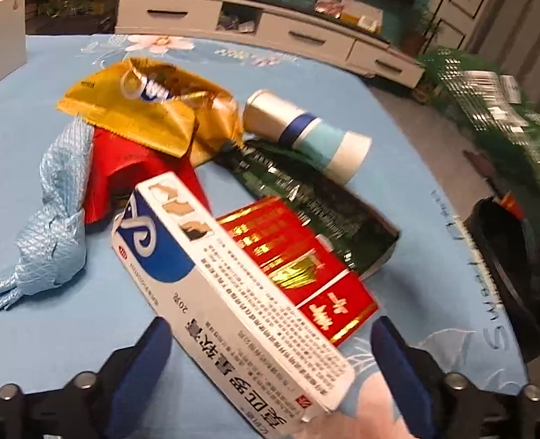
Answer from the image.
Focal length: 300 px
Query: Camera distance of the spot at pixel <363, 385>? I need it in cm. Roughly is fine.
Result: 14 cm
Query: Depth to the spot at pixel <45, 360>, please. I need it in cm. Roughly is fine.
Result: 10 cm
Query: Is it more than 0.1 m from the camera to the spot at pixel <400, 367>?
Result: No
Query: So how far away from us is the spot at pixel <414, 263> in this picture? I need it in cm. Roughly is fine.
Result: 21 cm
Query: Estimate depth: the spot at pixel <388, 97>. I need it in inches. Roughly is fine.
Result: 75 in
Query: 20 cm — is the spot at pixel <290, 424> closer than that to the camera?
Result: Yes
